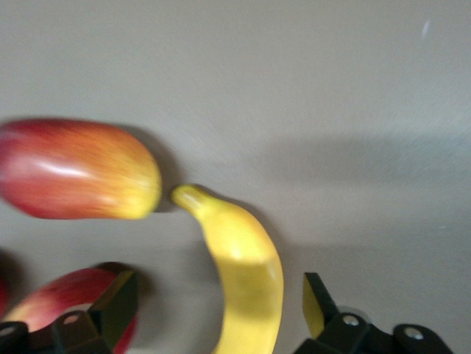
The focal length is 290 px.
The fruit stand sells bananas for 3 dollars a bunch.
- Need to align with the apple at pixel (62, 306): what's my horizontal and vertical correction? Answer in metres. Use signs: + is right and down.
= [-0.090, 0.010]
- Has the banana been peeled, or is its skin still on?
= The banana still has its skin on.
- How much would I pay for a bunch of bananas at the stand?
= 3 dollars
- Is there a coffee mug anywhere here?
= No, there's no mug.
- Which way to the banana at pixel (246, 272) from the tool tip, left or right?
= right
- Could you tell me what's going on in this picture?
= Several pieces of fruit rest on a plain grey surface, including a yellow banana and some reddish fruit on the left. The dark fingers of a gripper reach in from the bottom edge, and soft shadows fall across the surface.
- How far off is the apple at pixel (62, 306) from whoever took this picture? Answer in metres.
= 0.163
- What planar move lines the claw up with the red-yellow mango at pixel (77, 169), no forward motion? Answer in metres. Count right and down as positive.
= [-0.078, -0.068]
